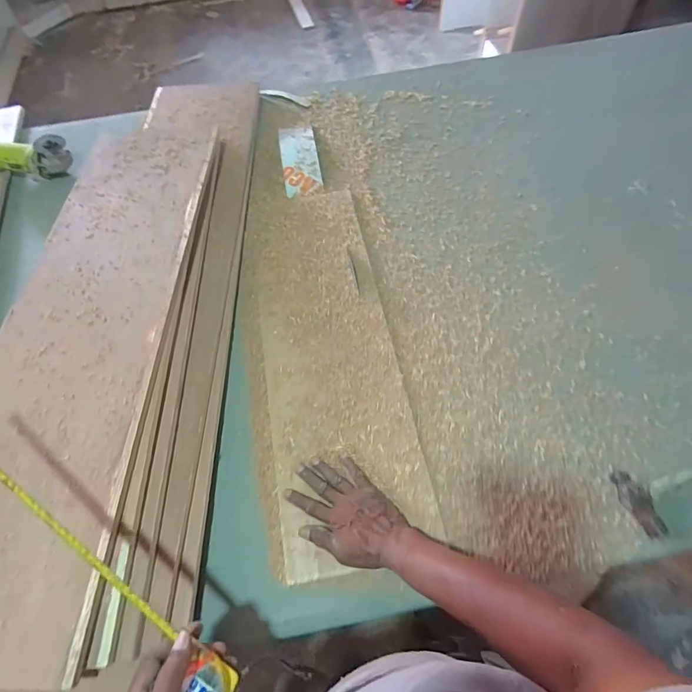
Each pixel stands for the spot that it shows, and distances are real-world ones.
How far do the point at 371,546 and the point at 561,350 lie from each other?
460 mm

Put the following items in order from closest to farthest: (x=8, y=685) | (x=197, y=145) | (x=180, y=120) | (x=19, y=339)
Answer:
1. (x=8, y=685)
2. (x=19, y=339)
3. (x=197, y=145)
4. (x=180, y=120)

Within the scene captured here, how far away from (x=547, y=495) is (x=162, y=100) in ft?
4.214

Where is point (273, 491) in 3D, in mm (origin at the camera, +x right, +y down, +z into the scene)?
(-108, 217, 601)

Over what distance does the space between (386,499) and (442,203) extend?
0.635 metres

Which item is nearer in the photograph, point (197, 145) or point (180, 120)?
point (197, 145)

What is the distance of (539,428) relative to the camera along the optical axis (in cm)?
63.0

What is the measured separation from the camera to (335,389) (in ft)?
2.194

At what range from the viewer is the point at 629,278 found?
77.7 cm

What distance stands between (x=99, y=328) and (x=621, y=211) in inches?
41.61

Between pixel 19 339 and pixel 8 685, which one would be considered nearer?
pixel 8 685

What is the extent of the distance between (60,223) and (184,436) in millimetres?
523

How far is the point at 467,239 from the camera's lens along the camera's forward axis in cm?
82.9

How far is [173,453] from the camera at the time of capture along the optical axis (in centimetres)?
58.9

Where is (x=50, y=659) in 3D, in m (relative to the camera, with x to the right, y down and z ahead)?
(-0.323, 0.343, 0.439)

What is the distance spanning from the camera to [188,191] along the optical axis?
80.2cm

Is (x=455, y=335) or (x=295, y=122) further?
(x=295, y=122)

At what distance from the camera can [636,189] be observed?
870mm

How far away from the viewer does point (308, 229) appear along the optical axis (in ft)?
2.800

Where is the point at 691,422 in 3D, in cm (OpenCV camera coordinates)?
(53.5, 11.8, 62.3)

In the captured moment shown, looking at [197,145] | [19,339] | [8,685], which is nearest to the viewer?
[8,685]

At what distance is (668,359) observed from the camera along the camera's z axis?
2.214 ft

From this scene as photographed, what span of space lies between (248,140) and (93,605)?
3.158 ft
